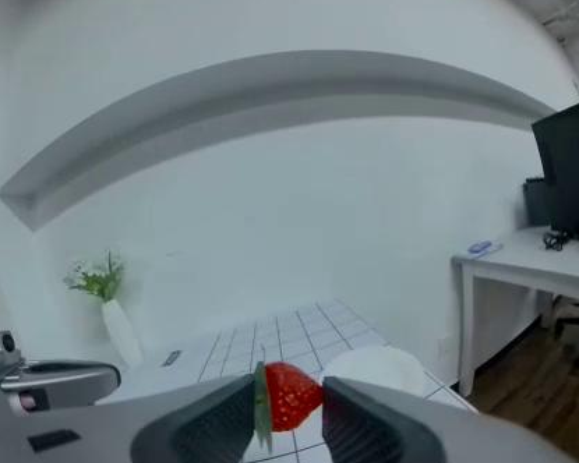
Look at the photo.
Along the viewing direction, how far away is the strawberry located at (289,395)?
1: 178 millimeters
2: 84 millimeters
2

Along the viewing direction, how far away is the surface at (264,310)?
1: 322 millimeters
2: 614 millimeters
3: 1169 millimeters
2

Along the viewing direction, how far away is the surface at (441,380)?
1: 1019 millimeters
2: 700 millimeters
3: 481 millimeters
4: 330 millimeters
2

